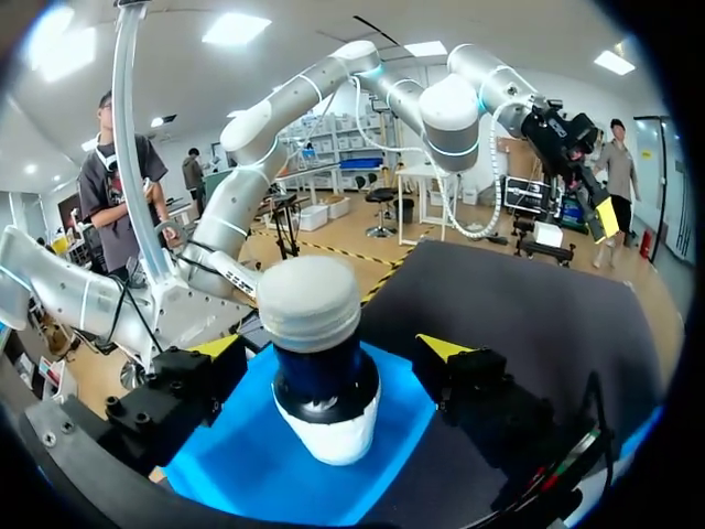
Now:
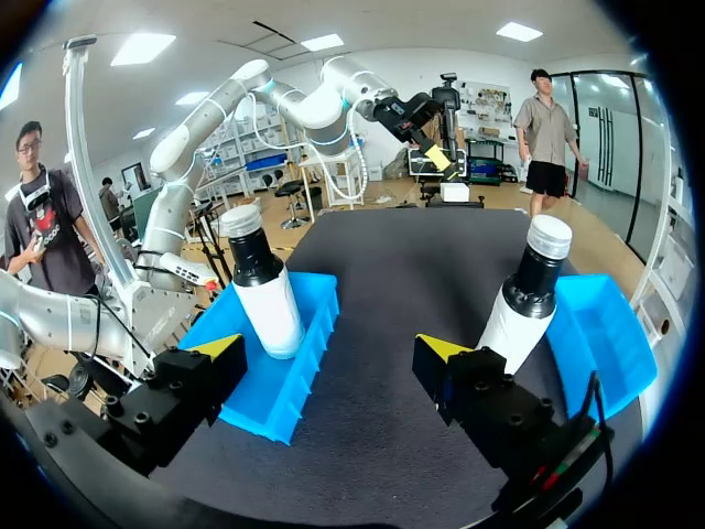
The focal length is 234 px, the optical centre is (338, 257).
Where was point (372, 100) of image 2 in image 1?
[527, 107]
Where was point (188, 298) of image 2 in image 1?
[236, 308]
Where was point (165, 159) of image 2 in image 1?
[239, 136]
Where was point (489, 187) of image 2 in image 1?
[579, 235]
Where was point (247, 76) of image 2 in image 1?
[350, 56]
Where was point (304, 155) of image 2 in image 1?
[401, 164]
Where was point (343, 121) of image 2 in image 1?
[475, 130]
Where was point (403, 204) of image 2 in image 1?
[494, 236]
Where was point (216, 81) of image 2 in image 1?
[315, 72]
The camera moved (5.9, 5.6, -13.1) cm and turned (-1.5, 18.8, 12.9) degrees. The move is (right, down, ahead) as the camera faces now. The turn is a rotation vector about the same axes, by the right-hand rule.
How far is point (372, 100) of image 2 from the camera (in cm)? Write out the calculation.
Match in image 1: (527, 107)
Lens distortion: too large to triangulate
Estimated depth ≈ 37.5 cm
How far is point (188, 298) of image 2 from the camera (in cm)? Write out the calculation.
Match in image 1: (236, 308)
Lens distortion: too large to triangulate
Estimated depth ≈ 50.1 cm
